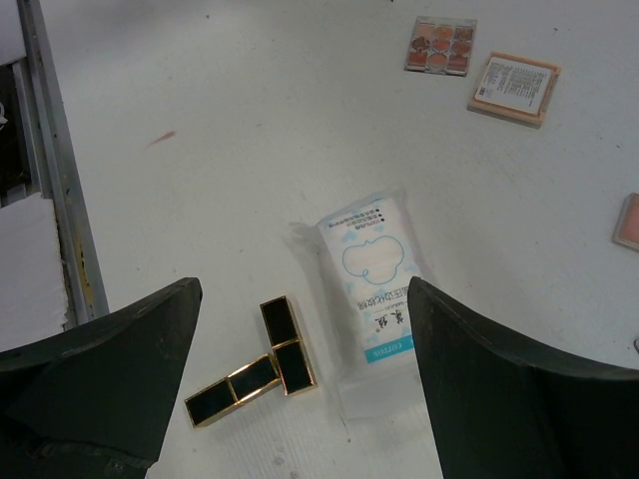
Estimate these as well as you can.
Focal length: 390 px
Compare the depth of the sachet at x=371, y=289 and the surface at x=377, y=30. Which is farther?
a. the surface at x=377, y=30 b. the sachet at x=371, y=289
a
